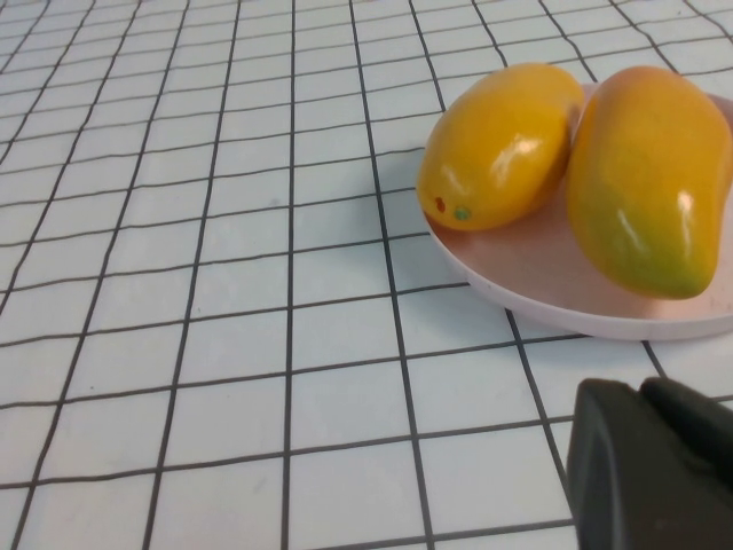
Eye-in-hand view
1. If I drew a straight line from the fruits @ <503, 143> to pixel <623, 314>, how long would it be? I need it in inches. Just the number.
3.5
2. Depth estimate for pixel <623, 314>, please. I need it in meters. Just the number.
0.288
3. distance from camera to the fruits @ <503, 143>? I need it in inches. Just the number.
11.8
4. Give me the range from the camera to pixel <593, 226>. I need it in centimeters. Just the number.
27.7
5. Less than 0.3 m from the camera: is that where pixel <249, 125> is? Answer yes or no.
No.
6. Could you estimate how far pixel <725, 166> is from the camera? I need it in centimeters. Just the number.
27.9
